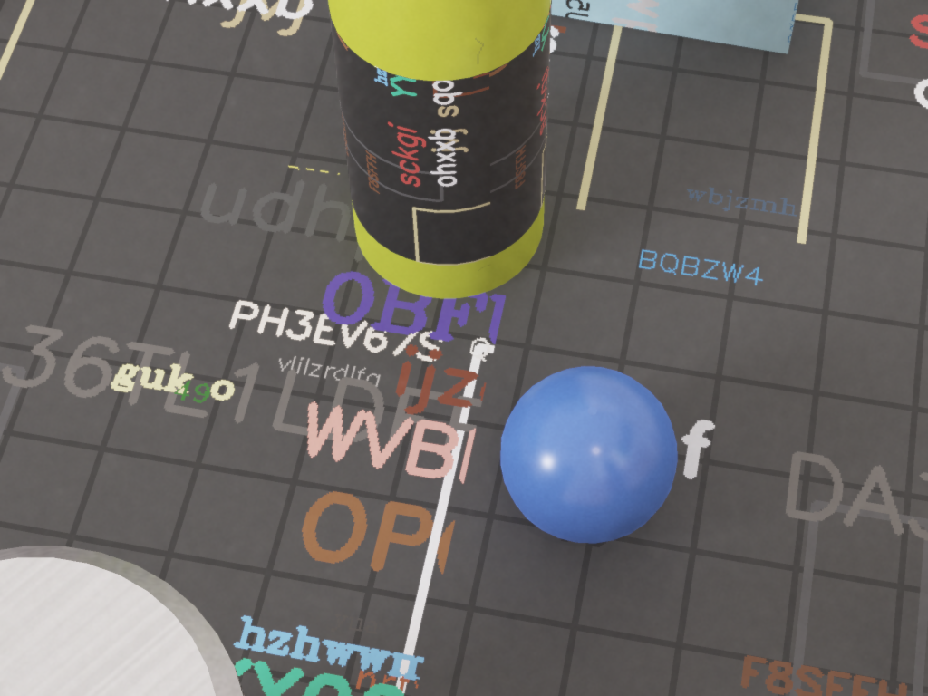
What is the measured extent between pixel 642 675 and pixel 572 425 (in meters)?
0.059

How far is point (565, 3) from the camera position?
49.6 centimetres

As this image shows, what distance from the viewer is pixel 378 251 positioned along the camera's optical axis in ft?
1.470

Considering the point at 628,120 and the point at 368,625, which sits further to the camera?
the point at 628,120

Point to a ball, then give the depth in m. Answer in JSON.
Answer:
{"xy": [588, 455], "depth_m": 0.386}

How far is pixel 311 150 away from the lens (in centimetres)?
47.9

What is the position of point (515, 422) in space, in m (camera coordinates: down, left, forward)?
(0.017, -0.011, 0.399)

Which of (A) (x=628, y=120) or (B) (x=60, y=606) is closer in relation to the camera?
(B) (x=60, y=606)

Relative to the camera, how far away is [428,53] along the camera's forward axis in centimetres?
37.4

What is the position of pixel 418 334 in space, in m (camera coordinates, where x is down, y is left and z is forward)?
(-0.003, 0.011, 0.448)

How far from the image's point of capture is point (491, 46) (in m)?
0.377

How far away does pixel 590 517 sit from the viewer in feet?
1.283

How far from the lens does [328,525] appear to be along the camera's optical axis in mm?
420

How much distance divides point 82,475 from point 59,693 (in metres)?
0.149

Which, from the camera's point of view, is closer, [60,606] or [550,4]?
[60,606]

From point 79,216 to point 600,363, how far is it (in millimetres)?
141

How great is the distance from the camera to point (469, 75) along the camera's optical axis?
38.2cm
